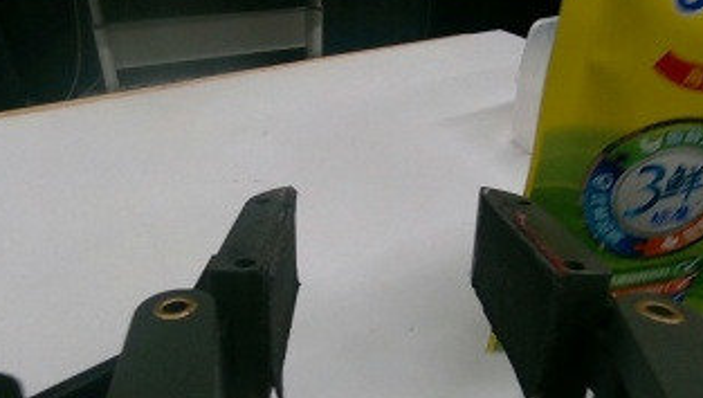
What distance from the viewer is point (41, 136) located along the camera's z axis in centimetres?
36.9

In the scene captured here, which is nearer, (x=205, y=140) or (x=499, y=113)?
(x=205, y=140)

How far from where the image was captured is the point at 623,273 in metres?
0.155

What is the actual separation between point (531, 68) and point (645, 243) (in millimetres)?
262

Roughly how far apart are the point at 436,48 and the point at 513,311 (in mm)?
552

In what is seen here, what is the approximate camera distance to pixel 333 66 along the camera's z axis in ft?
1.720

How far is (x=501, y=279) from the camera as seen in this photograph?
9.1 centimetres

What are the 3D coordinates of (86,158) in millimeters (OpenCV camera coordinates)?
(-191, -29, 345)

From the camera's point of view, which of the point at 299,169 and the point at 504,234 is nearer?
the point at 504,234

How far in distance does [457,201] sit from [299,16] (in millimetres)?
1624

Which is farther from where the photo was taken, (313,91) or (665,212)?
(313,91)

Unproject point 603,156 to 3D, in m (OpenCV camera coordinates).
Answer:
(0.071, -0.012, 0.138)

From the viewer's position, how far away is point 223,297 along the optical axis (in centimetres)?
7.5

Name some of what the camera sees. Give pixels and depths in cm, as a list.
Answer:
- yellow pouch (688, 133): 13.5 cm

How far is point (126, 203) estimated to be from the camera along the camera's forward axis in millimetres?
306

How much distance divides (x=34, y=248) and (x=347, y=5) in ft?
5.594

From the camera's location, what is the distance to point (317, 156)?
14.42 inches

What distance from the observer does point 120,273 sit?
25.6 cm
